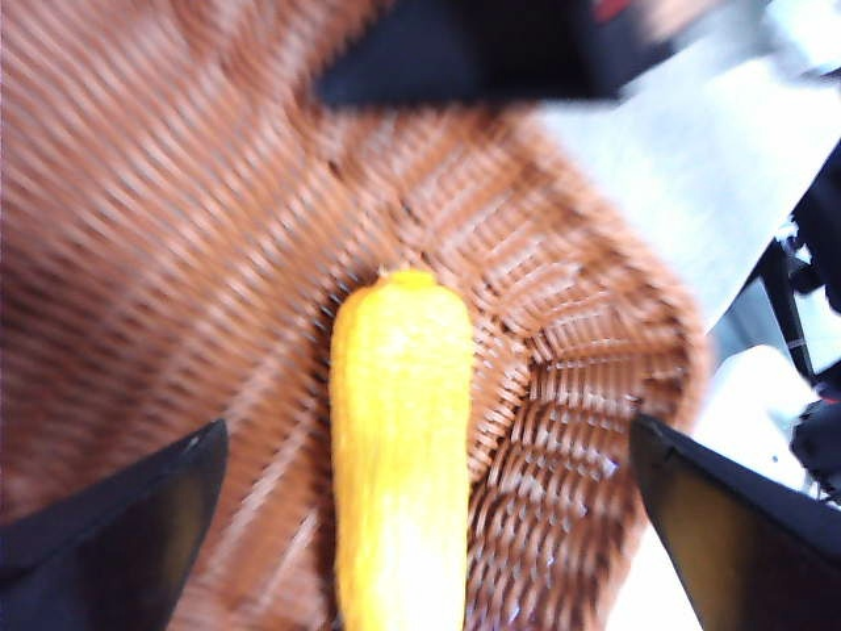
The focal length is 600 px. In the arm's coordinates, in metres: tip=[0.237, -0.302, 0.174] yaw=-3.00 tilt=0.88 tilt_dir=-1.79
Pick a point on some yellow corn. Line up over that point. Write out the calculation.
Yellow corn: at (401, 447)
Going straight down, the gripper lands at: (342, 491)
Offset right in the image ≈ 0.015 m
Offset up in the image ≈ 0.013 m
Image right, in the arm's axes = (cos(yaw), sin(yaw)) = (cos(-3.00), sin(-3.00)) = (-0.990, -0.141)
Image up, in the arm's axes = (-sin(yaw), cos(yaw)) = (0.141, -0.990)
Move = offset right × image right + offset up × image up = 0.015 × (-0.990, -0.141) + 0.013 × (0.141, -0.990) = (-0.013, -0.015) m
Goal = tip + move = (0.237, -0.302) + (-0.013, -0.015) = (0.224, -0.317) m
Distance to move = √((-0.013)² + (-0.015)²) = 0.01985 m
Lined up before moving (within 0.02 m)? 0.01985 < 0.02, so yes
